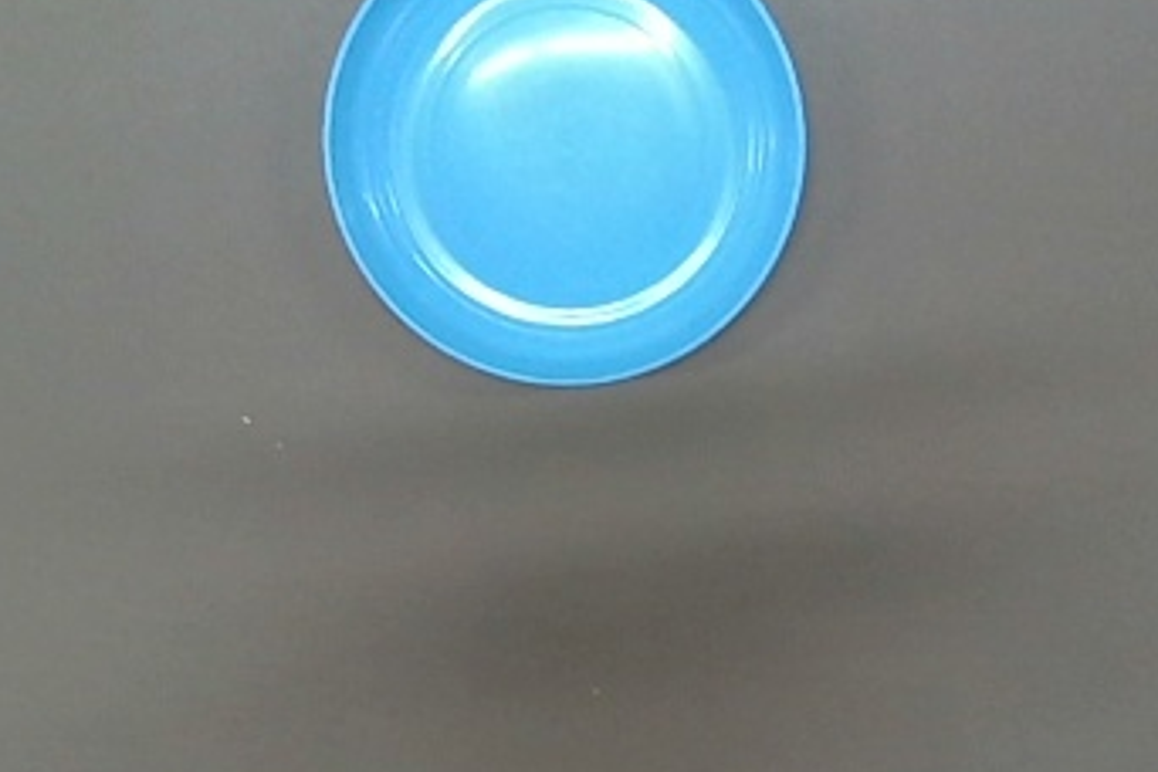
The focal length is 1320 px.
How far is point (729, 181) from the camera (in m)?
0.554
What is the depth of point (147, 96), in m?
0.558
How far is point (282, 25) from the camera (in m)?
0.552
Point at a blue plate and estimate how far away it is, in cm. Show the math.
Pixel: (567, 110)
Edges: (326, 142), (804, 142)
Size in the image = 804 - 326 = 478 px
True size: about 19.7 cm
Depth = focal length * true size / size in the image = 1320 * 19.7 / 478 = 54.4 cm
